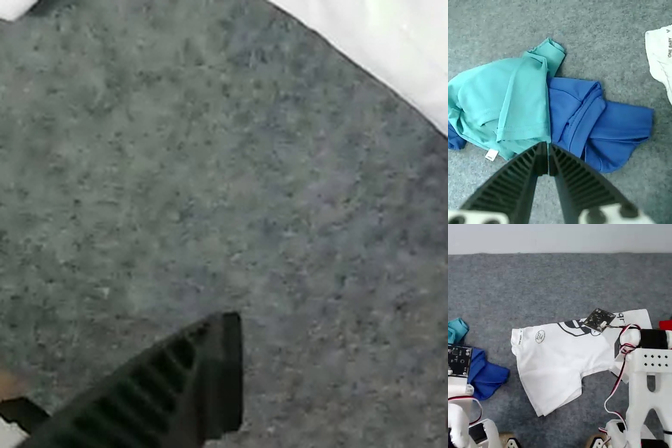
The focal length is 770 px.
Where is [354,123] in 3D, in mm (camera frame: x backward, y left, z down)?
(-212, -36, -28)

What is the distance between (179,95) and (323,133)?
0.04 meters

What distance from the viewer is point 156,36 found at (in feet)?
0.67

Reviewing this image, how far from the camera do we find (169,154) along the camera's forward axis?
217 millimetres

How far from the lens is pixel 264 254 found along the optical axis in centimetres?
22.9

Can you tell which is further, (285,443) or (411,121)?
(285,443)

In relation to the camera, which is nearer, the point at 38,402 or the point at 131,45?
the point at 131,45

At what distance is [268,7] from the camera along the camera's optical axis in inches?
7.91

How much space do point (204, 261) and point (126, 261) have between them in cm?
2.3

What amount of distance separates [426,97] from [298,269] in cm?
6.3

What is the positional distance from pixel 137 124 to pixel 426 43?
8.1 centimetres

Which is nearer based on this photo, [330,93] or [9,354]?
[330,93]

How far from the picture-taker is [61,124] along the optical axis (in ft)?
0.71

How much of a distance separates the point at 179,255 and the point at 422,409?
3.72 inches

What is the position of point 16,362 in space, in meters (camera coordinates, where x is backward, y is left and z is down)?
(-0.245, 0.063, 0.042)

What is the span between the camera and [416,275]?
230 mm

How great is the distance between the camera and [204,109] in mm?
212

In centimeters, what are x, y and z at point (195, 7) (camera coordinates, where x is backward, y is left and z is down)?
(-20.1, 0.7, -5.6)

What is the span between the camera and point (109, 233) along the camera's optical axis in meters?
0.23

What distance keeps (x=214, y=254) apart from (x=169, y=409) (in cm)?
11.9

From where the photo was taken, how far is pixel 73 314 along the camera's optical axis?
0.24 meters
